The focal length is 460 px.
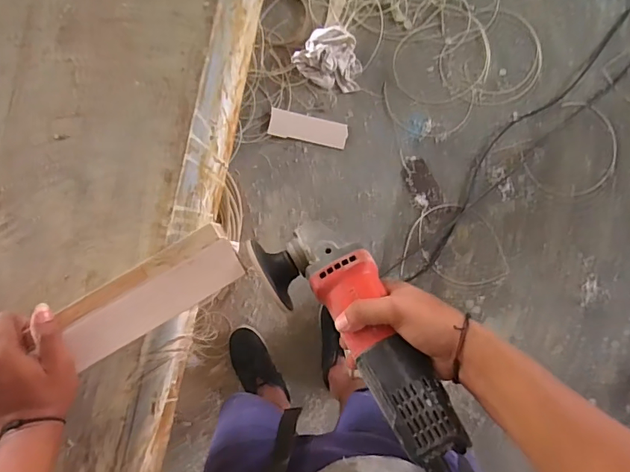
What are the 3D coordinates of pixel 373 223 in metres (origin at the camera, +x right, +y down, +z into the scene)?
(0.163, -0.036, 1.284)

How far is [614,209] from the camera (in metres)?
1.28

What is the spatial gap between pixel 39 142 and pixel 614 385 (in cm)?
143.5

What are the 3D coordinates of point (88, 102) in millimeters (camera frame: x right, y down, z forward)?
(-244, -144, 487)

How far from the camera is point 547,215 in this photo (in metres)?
1.28

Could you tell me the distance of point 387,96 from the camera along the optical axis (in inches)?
51.53

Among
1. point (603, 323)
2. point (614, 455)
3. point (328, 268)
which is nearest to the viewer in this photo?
point (614, 455)

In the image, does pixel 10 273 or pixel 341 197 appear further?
pixel 341 197

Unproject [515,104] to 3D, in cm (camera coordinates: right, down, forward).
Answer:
(56.2, -37.1, 129.9)

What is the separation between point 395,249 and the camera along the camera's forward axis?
1277mm

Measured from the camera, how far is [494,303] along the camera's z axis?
1266 mm

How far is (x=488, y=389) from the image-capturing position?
37.1 cm

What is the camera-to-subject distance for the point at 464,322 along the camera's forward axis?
0.38m

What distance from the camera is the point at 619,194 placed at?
1283 mm

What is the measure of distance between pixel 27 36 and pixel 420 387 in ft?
1.77

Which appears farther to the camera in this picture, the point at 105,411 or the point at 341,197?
the point at 341,197

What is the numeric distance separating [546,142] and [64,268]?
1269mm

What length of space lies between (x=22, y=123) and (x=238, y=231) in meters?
0.81

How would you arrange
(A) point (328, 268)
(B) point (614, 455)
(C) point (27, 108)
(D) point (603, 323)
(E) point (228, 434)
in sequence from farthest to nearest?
(D) point (603, 323)
(E) point (228, 434)
(C) point (27, 108)
(A) point (328, 268)
(B) point (614, 455)

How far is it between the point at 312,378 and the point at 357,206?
0.49 metres

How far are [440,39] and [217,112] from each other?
38.66 inches

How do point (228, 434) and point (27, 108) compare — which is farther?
point (228, 434)

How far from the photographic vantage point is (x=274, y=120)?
51.56 inches
